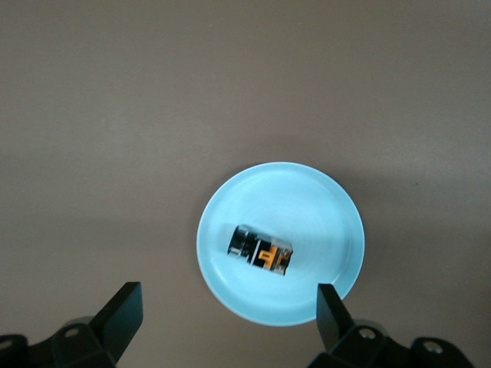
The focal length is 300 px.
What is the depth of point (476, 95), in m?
0.329
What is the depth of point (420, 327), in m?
0.352
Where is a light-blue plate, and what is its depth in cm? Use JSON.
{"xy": [288, 201], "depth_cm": 34.1}
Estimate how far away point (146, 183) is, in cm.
35.1
